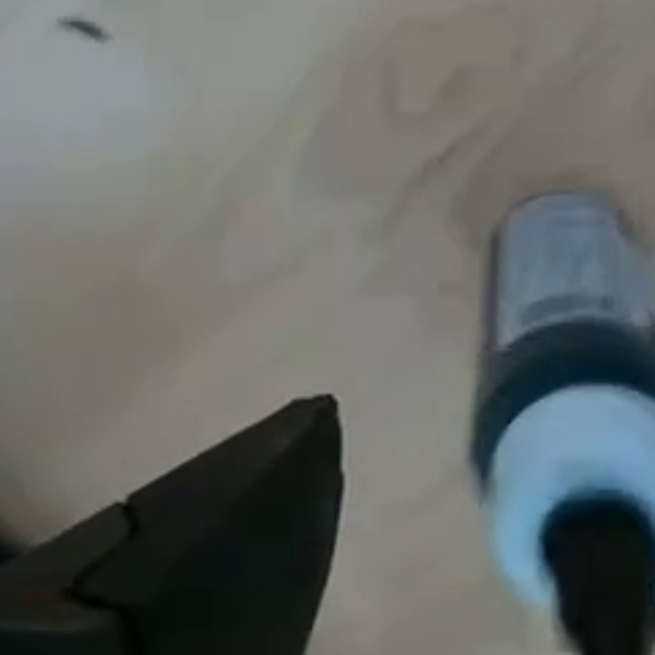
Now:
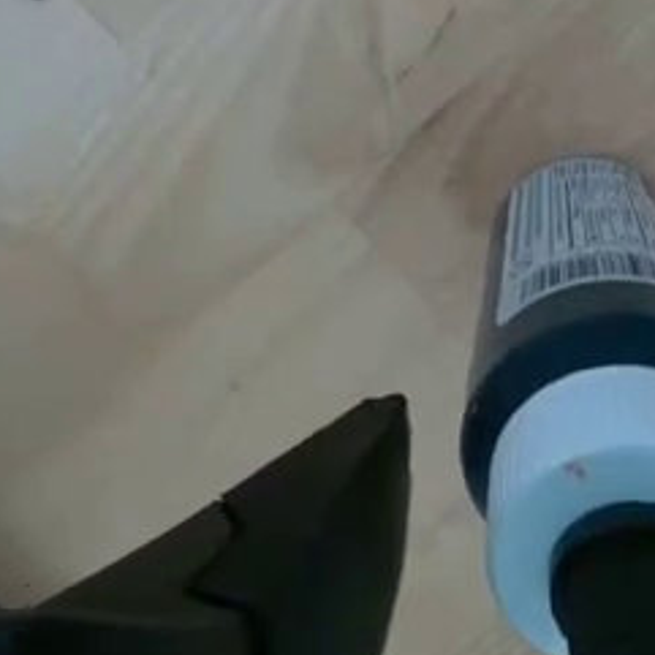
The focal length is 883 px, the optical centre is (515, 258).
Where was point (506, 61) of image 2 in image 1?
[506, 110]
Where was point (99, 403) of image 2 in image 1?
[138, 389]
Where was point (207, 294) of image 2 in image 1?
[238, 299]
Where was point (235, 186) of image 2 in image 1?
[266, 207]
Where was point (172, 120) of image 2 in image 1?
[213, 151]
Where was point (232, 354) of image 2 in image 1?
[258, 350]
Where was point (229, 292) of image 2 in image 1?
[258, 297]
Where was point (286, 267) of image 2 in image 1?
[309, 278]
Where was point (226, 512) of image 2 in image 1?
on the gripper
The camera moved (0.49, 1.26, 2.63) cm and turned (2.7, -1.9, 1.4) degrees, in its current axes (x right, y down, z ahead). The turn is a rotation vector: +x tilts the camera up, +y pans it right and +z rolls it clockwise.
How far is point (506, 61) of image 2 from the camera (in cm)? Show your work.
In image 1: (506, 110)
Lens distortion: small
Without the rotation = (506, 110) rotated by (-2.7, 1.9, -1.4) degrees = (532, 152)
Disparity in y = 152 − 61 = 91 px
Pixels from centre = 152 − 258 = -106 px
Depth = (focal length × move down − pixels from centre × move ahead) ÷ disparity = (883 × 1.26 − (-106) × 2.63) ÷ 91 = (1112.58 − (-278.78)) ÷ 91 = 1391.36 ÷ 91 = 15.3 cm
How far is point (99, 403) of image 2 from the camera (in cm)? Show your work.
In image 1: (138, 389)
Lens distortion: small
Without the rotation = (138, 389) rotated by (-2.7, 1.9, -1.4) degrees = (173, 439)
Disparity in x = 173 − 99 = 74 px
Pixels from centre = 173 − 515 = -342 px
Depth = (focal length × move right − pixels from centre × move ahead) ÷ disparity = (883 × 0.49 − (-342) × 2.63) ÷ 74 = (432.67 − (-899.46)) ÷ 74 = 1332.13 ÷ 74 = 18.0 cm
